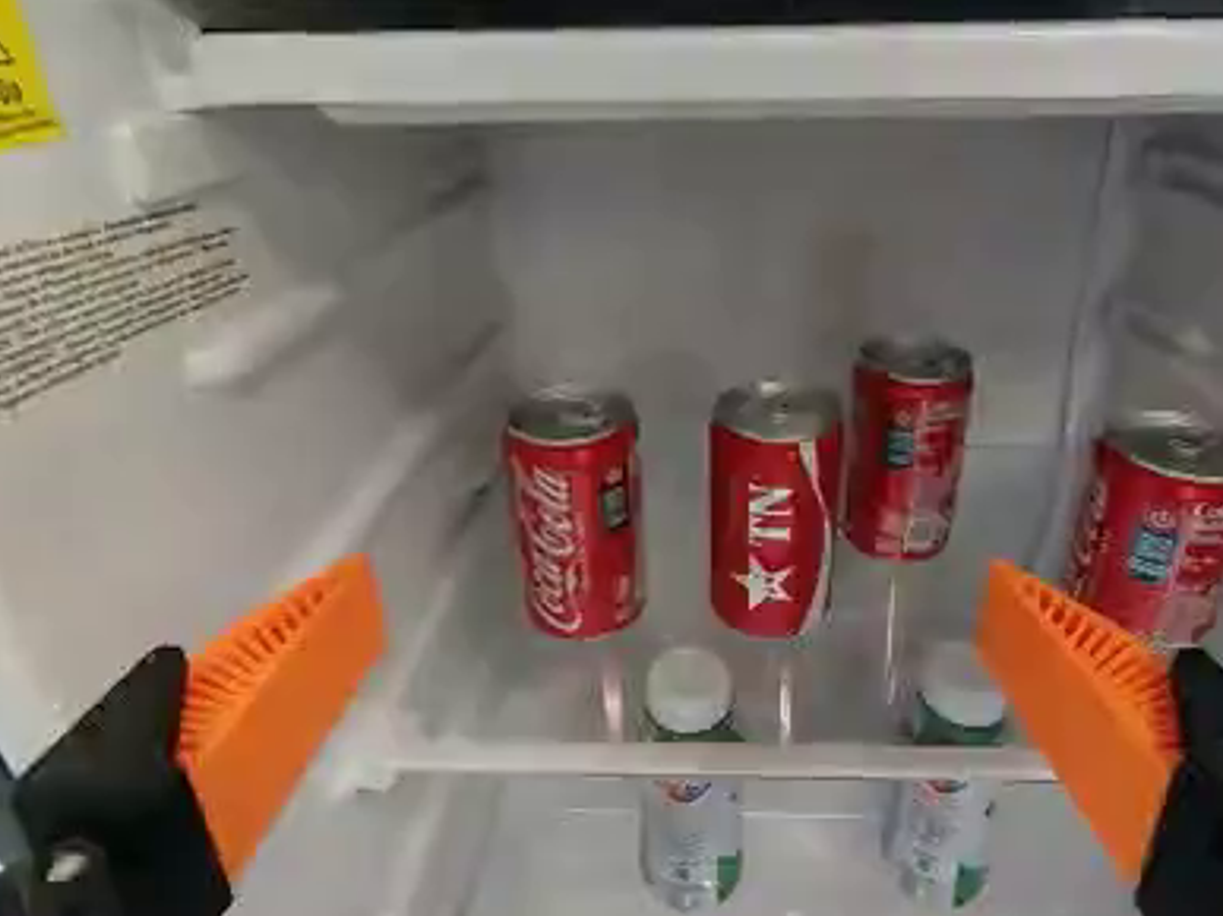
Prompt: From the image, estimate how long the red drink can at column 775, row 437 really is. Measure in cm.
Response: Roughly 11.2 centimetres

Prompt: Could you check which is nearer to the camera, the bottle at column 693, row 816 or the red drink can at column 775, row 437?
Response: The red drink can

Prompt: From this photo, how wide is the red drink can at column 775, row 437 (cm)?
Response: Roughly 5.3 centimetres

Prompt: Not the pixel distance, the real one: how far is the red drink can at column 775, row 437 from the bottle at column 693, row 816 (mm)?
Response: Roughly 207 millimetres

